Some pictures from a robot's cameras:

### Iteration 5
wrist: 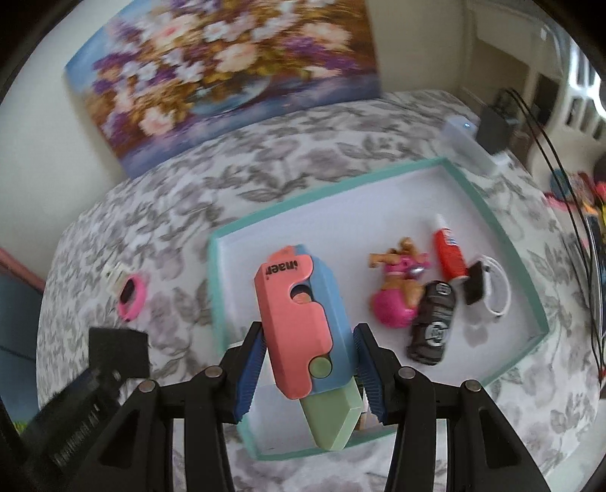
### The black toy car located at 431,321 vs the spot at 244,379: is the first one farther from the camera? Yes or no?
yes

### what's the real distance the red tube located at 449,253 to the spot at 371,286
roughly 8.0 cm

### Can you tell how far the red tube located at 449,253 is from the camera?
roughly 18.5 cm


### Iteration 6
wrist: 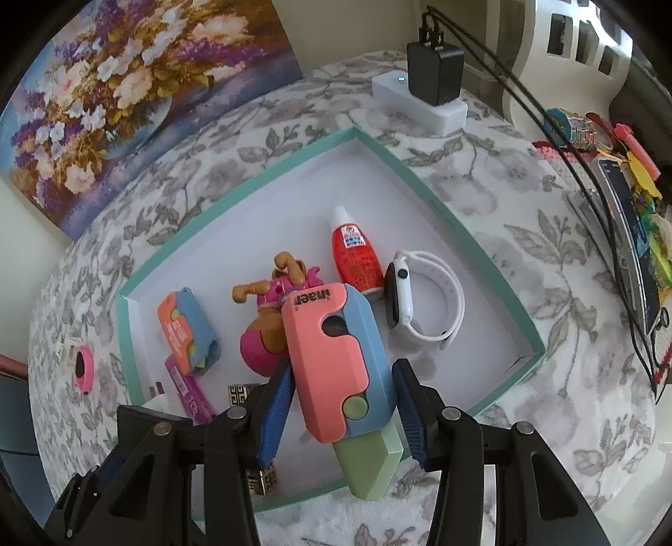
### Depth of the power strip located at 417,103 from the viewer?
roughly 20.2 cm

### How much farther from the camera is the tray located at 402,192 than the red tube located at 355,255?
roughly 3.1 cm

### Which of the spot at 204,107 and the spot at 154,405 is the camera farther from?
the spot at 204,107


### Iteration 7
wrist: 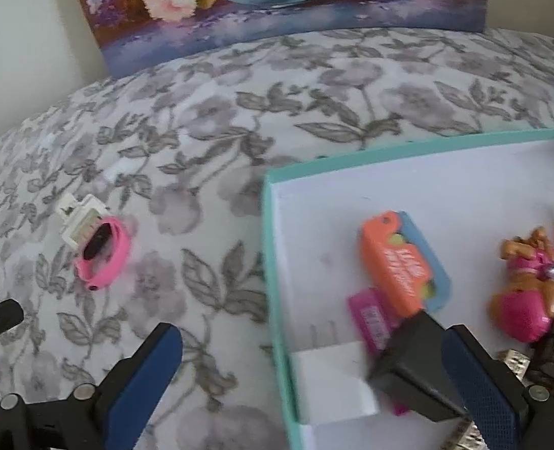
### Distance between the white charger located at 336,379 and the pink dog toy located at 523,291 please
roughly 11.8 cm

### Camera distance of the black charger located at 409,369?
roughly 12.4 cm


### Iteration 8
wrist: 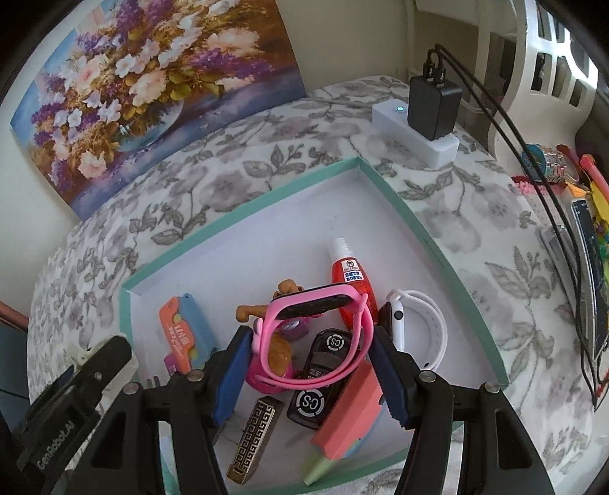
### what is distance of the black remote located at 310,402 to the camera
roughly 12.8 cm

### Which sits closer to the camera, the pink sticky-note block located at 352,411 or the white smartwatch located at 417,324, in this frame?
the pink sticky-note block

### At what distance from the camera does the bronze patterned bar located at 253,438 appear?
roughly 12.9 cm

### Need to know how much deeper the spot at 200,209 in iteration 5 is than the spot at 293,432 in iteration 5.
roughly 13.7 cm

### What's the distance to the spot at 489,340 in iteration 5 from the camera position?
roughly 16.2 cm


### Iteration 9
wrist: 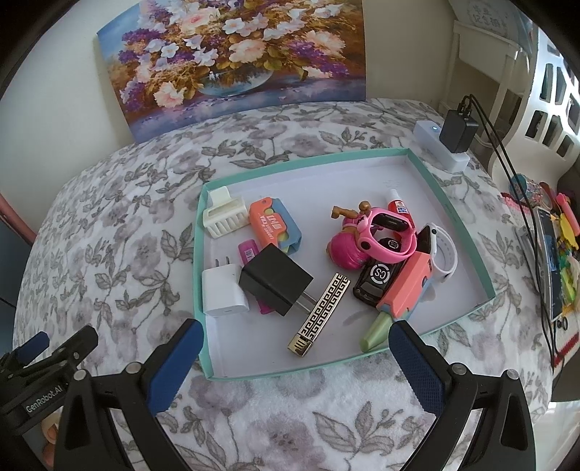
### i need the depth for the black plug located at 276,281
roughly 18.1 cm

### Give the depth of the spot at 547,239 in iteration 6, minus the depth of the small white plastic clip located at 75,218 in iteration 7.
-7.9 cm

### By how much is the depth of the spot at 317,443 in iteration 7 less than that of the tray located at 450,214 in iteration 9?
6.5 cm

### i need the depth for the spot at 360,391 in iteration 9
roughly 16.7 cm

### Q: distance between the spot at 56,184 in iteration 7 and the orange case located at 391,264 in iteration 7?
roughly 41.1 cm

